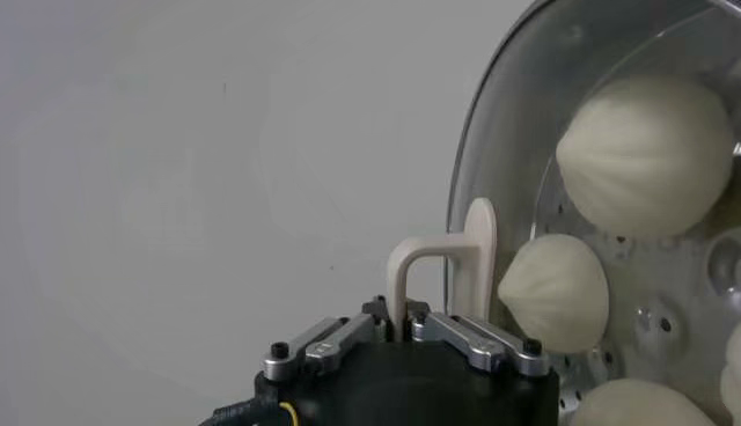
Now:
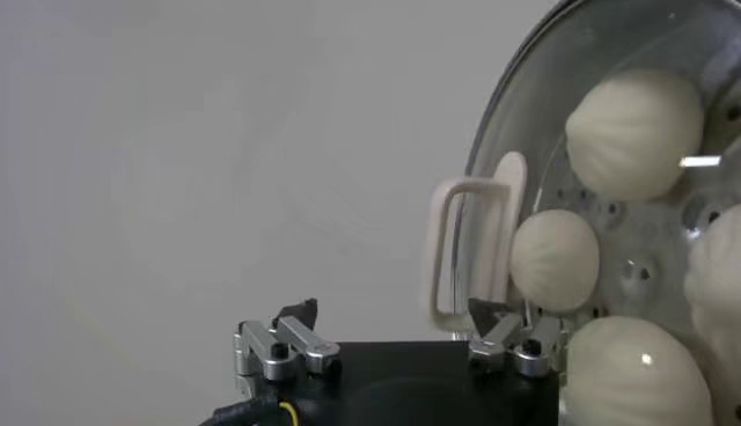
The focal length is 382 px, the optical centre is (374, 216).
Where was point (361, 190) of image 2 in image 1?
[348, 204]
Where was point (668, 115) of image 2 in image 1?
[683, 140]
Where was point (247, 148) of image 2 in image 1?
[220, 173]
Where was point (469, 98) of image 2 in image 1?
[455, 91]
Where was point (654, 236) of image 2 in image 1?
[674, 279]
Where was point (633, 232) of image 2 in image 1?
[648, 269]
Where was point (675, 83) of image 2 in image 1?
[690, 95]
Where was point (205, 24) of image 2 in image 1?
[157, 44]
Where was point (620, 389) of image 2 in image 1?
out of view
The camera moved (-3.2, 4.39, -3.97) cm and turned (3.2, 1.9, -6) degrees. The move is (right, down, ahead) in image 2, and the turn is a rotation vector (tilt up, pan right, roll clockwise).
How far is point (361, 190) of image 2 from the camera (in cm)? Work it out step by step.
Match in image 1: (348, 204)
Lens distortion: small
Without the rotation = (348, 204) rotated by (-3.2, -1.9, 6) degrees = (336, 222)
Parallax in y = 222 - 190 = 32 px
Pixels from centre = 222 - 216 = 6 px
Depth = (focal length × move down - pixels from centre × move ahead) / parallax = (382 × 4.39 - 6 × (-3.97)) / 32 = (1676.98 - (-23.82)) / 32 = 1700.8 / 32 = 53.1 cm
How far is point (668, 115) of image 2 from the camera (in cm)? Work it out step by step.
Match in image 1: (683, 140)
Lens distortion: small
Without the rotation = (683, 140) rotated by (-3.2, -1.9, 6) degrees = (665, 194)
Parallax in y = 194 - 115 = 79 px
Pixels from centre = 194 - 216 = -22 px
Depth = (focal length × move down - pixels from centre × move ahead) / parallax = (382 × 4.39 - (-22) × (-3.97)) / 79 = (1676.98 - 87.34) / 79 = 1589.64 / 79 = 20.1 cm
